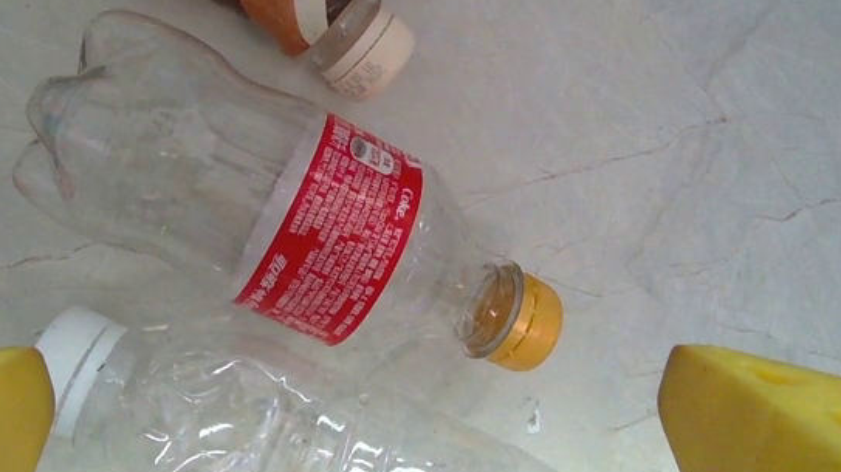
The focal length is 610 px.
Query: Which side of the white cap located at (81, 365), right or left in the image, would need padding to protect it from a sideways knock against the orange cap located at (535, 324)?
Result: right
Query: If you covered the half of the photo that doesn't show the white cap located at (81, 365), which half would stay visible, right or left?
Result: left
